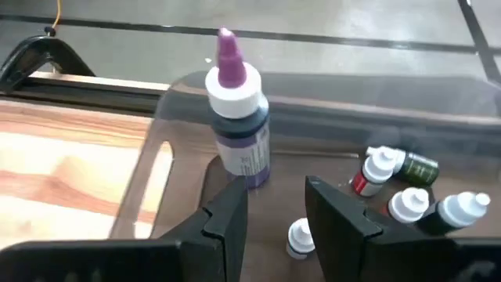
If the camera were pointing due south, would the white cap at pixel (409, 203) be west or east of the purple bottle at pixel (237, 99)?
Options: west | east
west
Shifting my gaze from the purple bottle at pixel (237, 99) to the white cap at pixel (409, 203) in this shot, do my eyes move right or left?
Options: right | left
right
